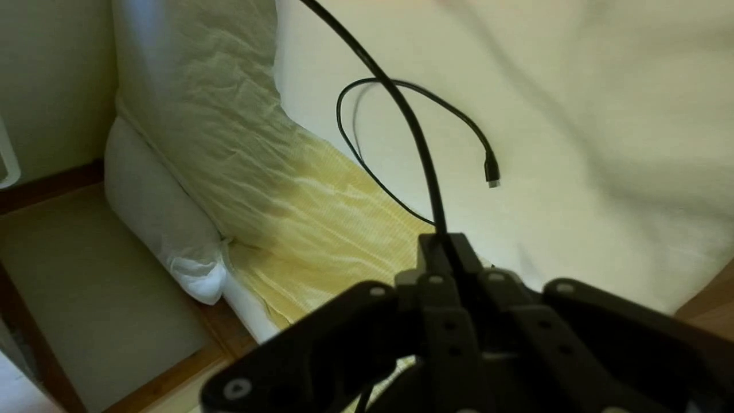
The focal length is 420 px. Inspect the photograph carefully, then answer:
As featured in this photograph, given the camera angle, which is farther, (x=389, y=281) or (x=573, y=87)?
(x=389, y=281)

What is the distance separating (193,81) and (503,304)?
121.4 cm

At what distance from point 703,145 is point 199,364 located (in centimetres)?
174.9

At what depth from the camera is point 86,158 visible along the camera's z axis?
1.705 meters

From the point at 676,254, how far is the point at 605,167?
87mm

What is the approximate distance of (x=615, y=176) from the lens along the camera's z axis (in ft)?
1.097

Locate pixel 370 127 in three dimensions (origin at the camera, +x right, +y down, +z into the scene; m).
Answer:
(0.001, -0.099, 0.506)

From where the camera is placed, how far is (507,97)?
1.195 ft

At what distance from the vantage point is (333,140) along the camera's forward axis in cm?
59.1

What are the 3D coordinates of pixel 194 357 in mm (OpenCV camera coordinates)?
(-688, 579, 1646)

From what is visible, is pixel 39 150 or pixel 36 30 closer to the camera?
pixel 36 30

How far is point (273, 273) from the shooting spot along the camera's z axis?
4.048 ft

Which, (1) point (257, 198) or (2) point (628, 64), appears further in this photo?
(1) point (257, 198)

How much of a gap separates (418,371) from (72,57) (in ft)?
5.544

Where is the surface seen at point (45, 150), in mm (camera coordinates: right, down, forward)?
(-1205, -219, 1561)

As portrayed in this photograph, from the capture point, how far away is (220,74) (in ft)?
3.394

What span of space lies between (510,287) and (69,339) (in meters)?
1.831

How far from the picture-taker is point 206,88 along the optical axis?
111.4cm

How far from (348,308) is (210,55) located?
107.5 cm

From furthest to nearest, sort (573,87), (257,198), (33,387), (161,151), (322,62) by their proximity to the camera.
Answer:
1. (161,151)
2. (257,198)
3. (33,387)
4. (322,62)
5. (573,87)

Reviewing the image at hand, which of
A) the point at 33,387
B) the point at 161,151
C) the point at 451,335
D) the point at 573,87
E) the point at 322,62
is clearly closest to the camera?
the point at 451,335

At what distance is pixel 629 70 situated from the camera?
0.298 metres

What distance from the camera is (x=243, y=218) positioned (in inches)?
49.98
